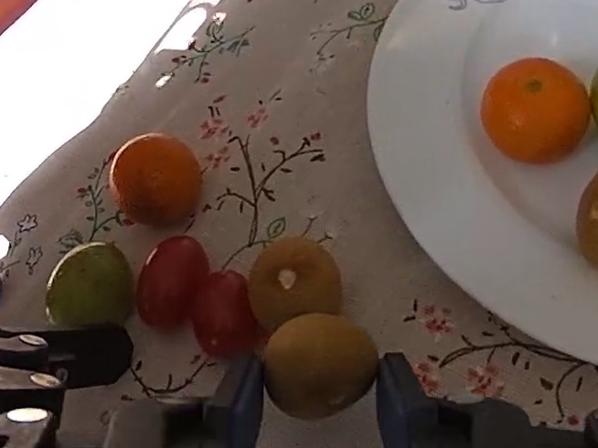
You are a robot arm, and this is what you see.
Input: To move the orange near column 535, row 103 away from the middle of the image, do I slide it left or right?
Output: right
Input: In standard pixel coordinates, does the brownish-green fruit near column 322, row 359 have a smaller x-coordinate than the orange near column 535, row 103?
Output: yes
